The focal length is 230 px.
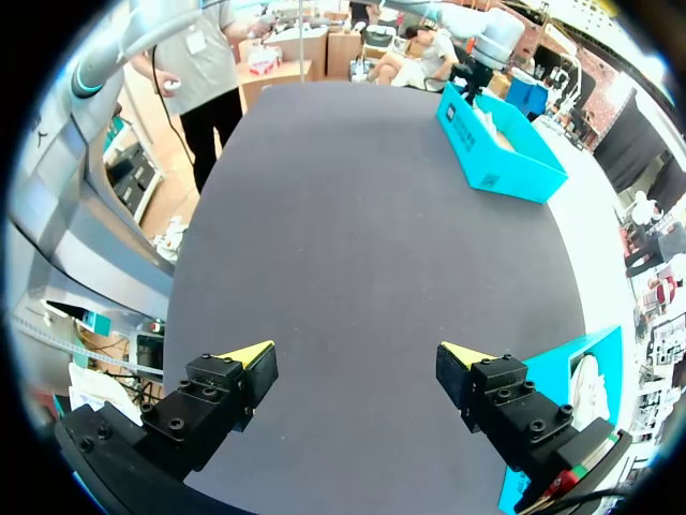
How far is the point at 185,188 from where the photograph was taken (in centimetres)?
134.3

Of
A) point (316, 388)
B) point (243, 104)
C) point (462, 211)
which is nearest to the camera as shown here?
point (316, 388)

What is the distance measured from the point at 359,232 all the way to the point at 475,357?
34.0 centimetres

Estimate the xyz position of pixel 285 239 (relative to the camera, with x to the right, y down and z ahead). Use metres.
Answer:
(-0.129, -0.043, 0.389)

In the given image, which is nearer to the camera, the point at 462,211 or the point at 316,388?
the point at 316,388

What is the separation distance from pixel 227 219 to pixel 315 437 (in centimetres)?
42.5

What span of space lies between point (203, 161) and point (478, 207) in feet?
3.899

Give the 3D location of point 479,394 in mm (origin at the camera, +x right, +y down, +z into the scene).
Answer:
(45, 48, 65)

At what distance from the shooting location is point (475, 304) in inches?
14.41

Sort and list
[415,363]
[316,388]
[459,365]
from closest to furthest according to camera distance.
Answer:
[459,365]
[316,388]
[415,363]

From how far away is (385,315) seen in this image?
348 millimetres

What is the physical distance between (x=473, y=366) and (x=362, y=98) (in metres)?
0.829

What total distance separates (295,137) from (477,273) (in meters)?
0.537

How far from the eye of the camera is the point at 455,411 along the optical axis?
0.288 meters

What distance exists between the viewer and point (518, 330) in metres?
0.349

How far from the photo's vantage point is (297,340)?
0.321m

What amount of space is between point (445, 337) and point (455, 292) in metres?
0.083

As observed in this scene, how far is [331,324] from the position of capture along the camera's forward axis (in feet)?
1.104

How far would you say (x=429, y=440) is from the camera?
267mm

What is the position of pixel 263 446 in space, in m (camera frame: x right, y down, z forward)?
(-0.148, 0.285, 0.243)

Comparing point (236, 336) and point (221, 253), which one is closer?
point (236, 336)

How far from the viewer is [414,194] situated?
453 mm

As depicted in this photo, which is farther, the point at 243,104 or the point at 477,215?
the point at 243,104
